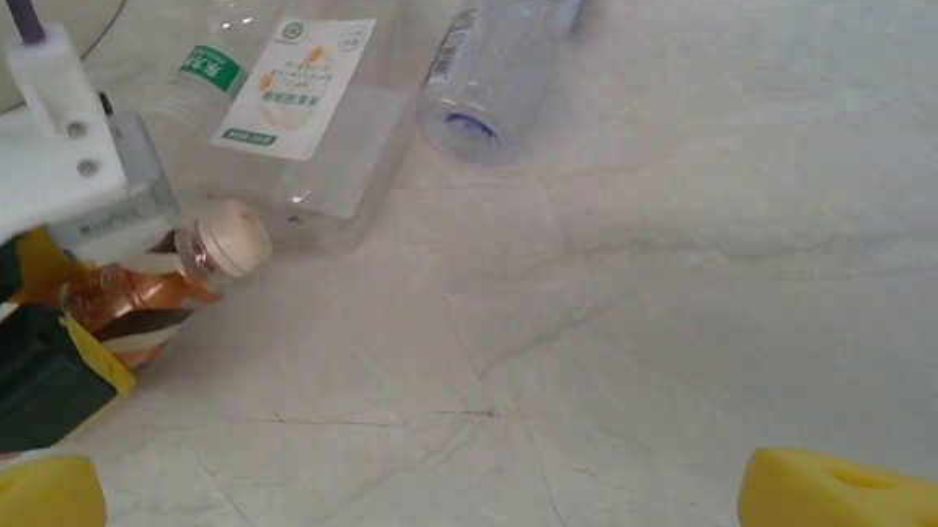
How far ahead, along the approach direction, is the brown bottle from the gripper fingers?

0.16 m

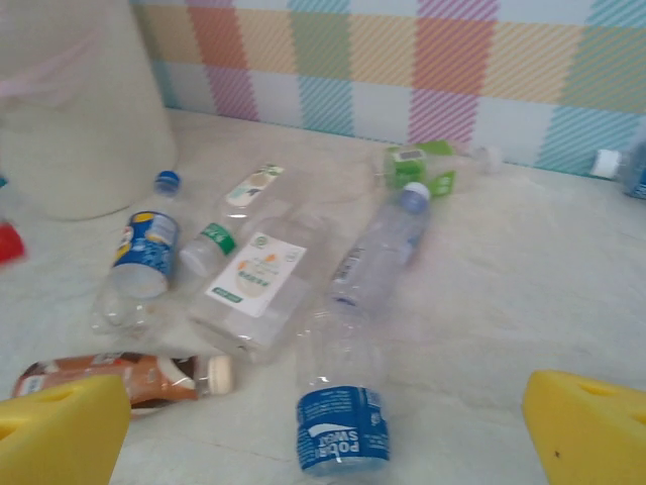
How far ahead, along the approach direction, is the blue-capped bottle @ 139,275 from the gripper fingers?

0.27 m

